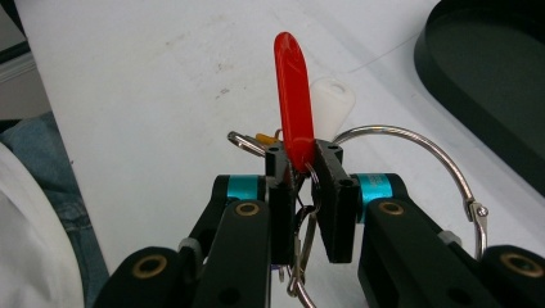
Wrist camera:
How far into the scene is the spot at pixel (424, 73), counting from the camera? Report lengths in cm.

Maybe 26.9 centimetres.

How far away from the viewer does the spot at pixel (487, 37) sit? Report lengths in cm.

I'd say 29.3 centimetres.

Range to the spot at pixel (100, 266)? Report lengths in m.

About 0.282 metres from the camera.

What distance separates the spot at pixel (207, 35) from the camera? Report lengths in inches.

That's 12.6 inches.

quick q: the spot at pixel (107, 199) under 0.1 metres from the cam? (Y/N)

N

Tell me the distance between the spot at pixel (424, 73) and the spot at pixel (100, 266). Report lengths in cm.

I get 37.6 centimetres.

